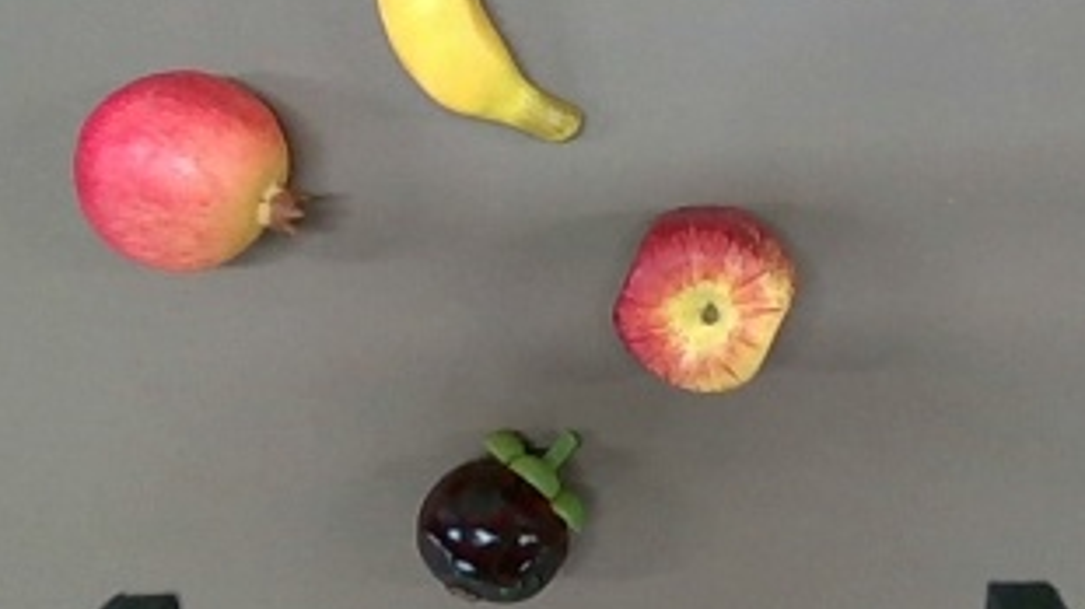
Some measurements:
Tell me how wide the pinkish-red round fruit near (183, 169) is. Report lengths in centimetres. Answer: 7.9 cm
